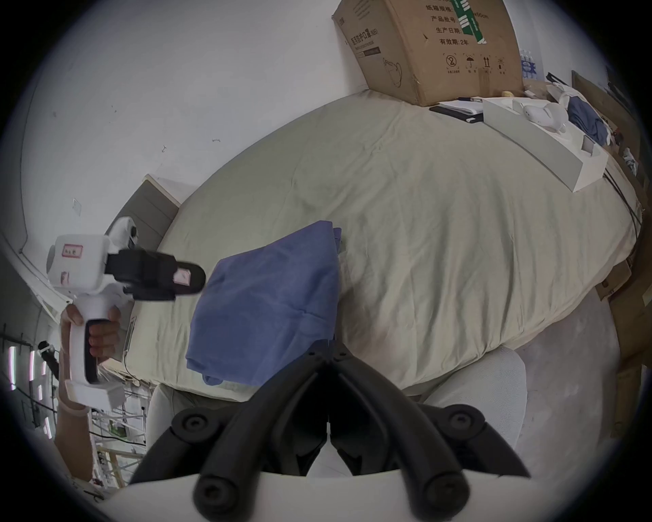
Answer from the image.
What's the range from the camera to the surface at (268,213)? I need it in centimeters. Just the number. 39.0
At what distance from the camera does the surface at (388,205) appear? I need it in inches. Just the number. 10.3
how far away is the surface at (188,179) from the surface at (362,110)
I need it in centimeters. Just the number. 120.3
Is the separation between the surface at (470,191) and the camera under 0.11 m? No
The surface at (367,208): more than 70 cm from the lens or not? No
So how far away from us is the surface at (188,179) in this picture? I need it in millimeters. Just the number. 1053
